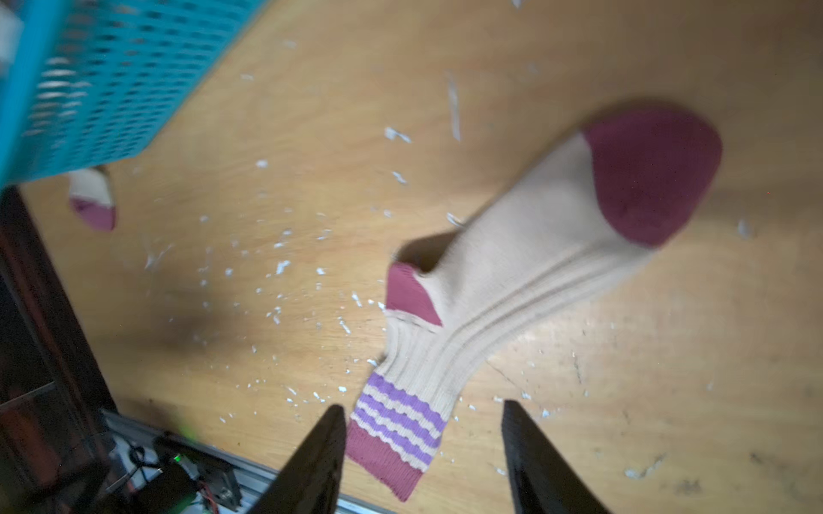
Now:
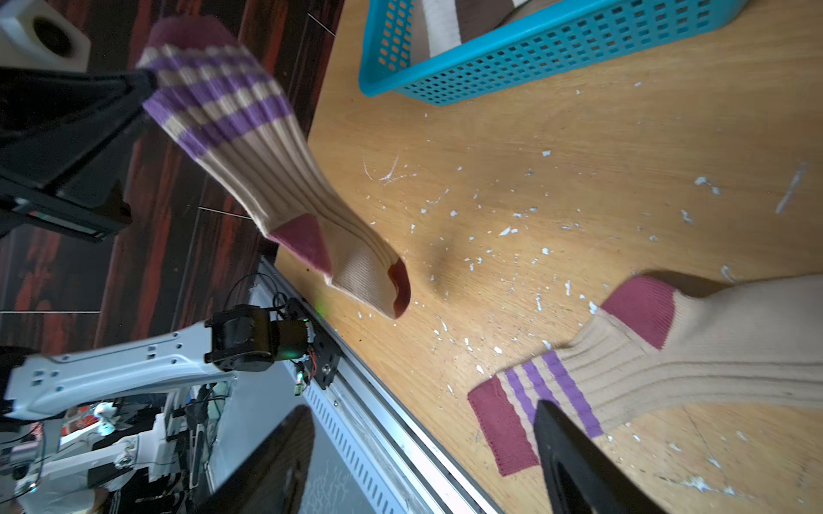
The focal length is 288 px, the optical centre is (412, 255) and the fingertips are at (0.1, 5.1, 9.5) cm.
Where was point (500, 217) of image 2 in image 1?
[267, 255]
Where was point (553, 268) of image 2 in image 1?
[336, 285]
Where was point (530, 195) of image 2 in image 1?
[276, 218]
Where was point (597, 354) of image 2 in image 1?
[405, 354]
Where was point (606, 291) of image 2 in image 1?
[384, 286]
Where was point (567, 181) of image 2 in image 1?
[295, 186]
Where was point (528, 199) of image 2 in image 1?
[277, 223]
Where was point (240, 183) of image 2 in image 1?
out of view
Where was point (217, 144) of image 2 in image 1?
out of view
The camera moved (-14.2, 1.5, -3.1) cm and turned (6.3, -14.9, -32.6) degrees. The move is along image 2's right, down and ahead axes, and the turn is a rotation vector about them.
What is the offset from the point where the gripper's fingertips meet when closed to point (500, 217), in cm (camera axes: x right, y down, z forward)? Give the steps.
Same point in image 1: (267, 255)
Lens distortion: small
With the camera's turn undone = (267, 255) rotated by (-6.3, 14.9, 32.6) degrees = (361, 232)
Disparity in x = 361 - 500 = -139 px
Pixels from centre = 361 - 412 = -51 px
Depth = (focal length * move right - pixels from centre * move ahead) / disparity = (288 * (-14.2) - (-51) * (-3.1)) / (-139) = (-4089.6 - 158.1) / (-139) = -4247.7 / (-139) = 30.6 cm
Right of the camera ~ 9.3 cm
Down from the camera ~ -3.7 cm
From the fingertips = (right, down, depth) - fingertips = (9.3, -3.7, 30.6) - (0.1, 5.1, 9.5) = (9.2, -8.8, 21.1) cm
Between the fingers? no
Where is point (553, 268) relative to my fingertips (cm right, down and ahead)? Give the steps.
Same point in image 1: (336, 285)
Lens distortion: small
With the camera's turn undone = (336, 285) rotated by (-6.3, 14.9, 32.6) degrees = (396, 290)
Disparity in x = 396 - 553 = -157 px
Pixels from centre = 396 - 412 = -16 px
Depth = (focal length * move right - pixels from centre * move ahead) / disparity = (288 * (-14.2) - (-16) * (-3.1)) / (-157) = (-4089.6 - 49.6) / (-157) = -4139.2 / (-157) = 26.4 cm
Right of the camera = (x - centre x) * depth / focal length = (553 - 412) * 26.4 / 288 = 12.9 cm
Down from the camera = (y - centre y) * depth / focal length = (268 - 255) * 26.4 / 288 = 1.2 cm
From the fingertips = (right, down, depth) - fingertips = (12.9, 1.2, 26.4) - (0.1, 5.1, 9.5) = (12.8, -3.9, 16.9) cm
Between the fingers? no
